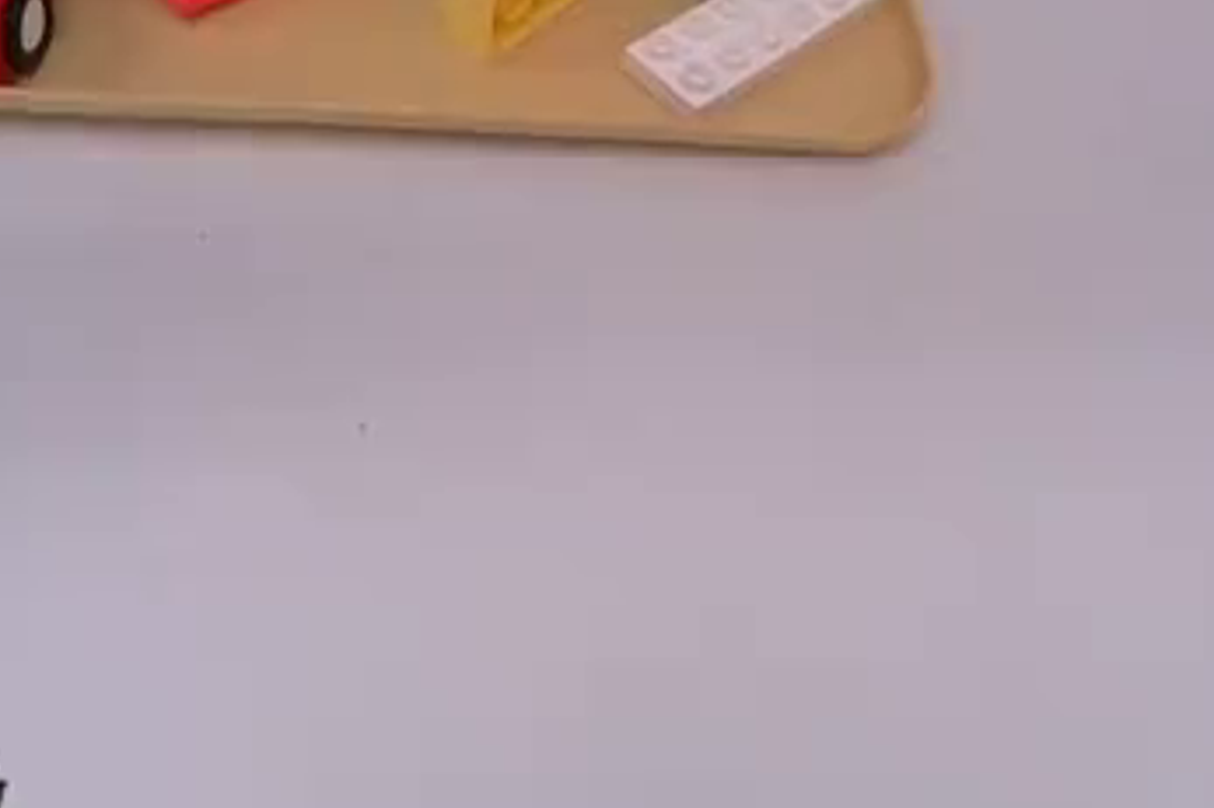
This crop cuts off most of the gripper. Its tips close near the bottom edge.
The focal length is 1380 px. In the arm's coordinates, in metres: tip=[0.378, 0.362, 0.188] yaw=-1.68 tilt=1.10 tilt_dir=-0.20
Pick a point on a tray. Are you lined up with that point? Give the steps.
Tray: at (369, 92)
Spot straight below the gripper: below the image
Error right in the image: about -0.050 m
Error up in the image: about 0.267 m
Image right, in the arm's axes = (cos(yaw), sin(yaw)) = (cos(-1.68), sin(-1.68)) = (-0.109, -0.994)
Image up, in the arm's axes = (-sin(yaw), cos(yaw)) = (0.994, -0.109)
Move = error right * image right + error up * image up = -0.050 * (-0.109, -0.994) + 0.267 * (0.994, -0.109) = (0.271, 0.021) m
Goal = tip + move = (0.378, 0.362) + (0.271, 0.021) = (0.649, 0.383) m
Distance to move = sqrt(0.271^2 + 0.021^2) = 0.272 m
Lined up (within 0.02 m)? 0.272 >= 0.02, so no
